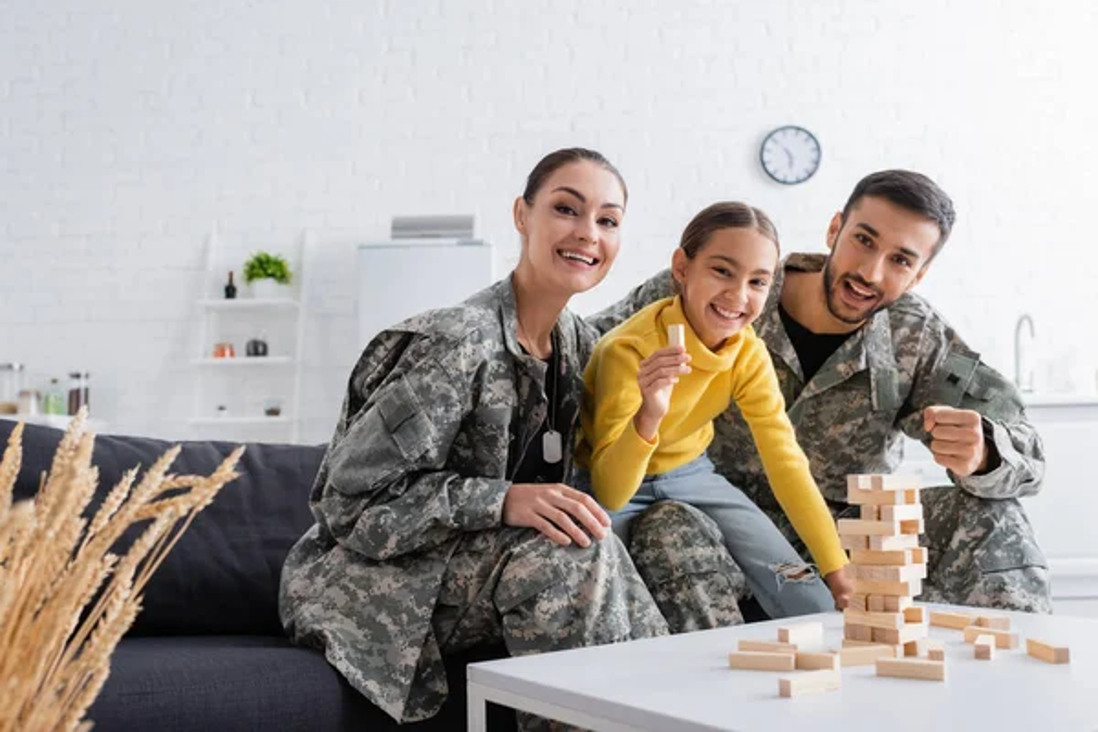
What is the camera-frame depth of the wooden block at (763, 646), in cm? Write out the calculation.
Edge pixels: (737, 645), (797, 647)
Real span parallel to the image plane: about 7.0 cm
Span in the image = sqrt((797 - 737)^2 + (647 - 645)^2) = 60 px
Focal length: about 1170 px
Distance from the camera = focal length * real span / span in the image = 1170 * 7.0 / 60 = 136.5 cm
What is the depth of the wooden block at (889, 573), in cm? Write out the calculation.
Edge pixels: (853, 573), (925, 572)
Real span parallel to the image plane: about 8.9 cm
Span in the image = sqrt((925 - 853)^2 + (573 - 572)^2) = 72 px
Distance from the camera = focal length * real span / span in the image = 1170 * 8.9 / 72 = 144.6 cm
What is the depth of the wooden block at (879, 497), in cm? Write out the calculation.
Edge pixels: (848, 498), (918, 496)
Real span parallel to the image plane: about 8.8 cm
Span in the image = sqrt((918 - 848)^2 + (498 - 496)^2) = 70 px
Distance from the camera = focal length * real span / span in the image = 1170 * 8.8 / 70 = 147.1 cm
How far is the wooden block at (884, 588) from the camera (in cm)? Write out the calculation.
Edge pixels: (855, 588), (921, 589)
Real span parallel to the image plane: about 8.1 cm
Span in the image = sqrt((921 - 855)^2 + (589 - 588)^2) = 66 px
Distance from the camera = focal length * real span / span in the image = 1170 * 8.1 / 66 = 143.6 cm
